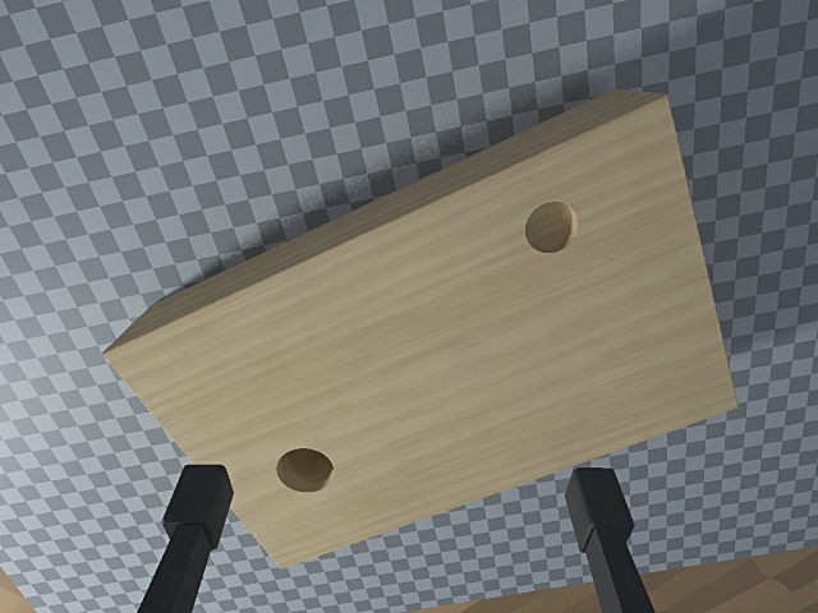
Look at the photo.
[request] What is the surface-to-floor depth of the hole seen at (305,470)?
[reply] 2.1 centimetres
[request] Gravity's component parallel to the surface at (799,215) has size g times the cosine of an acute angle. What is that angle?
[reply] 90°
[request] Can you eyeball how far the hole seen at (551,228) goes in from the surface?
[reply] 0.6 centimetres
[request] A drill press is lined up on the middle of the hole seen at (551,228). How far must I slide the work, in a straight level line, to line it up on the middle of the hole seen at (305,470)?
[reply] 13.6 centimetres
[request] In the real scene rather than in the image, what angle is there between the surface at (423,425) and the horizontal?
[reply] 0°
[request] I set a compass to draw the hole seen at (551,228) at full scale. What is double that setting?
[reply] 1.8 centimetres
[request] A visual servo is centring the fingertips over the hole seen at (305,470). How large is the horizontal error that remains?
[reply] 7.0 centimetres
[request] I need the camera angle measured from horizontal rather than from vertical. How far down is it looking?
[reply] 65°
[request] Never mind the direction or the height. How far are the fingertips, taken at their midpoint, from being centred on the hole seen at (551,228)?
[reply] 6.8 centimetres
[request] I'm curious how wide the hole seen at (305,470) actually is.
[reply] 2.4 centimetres
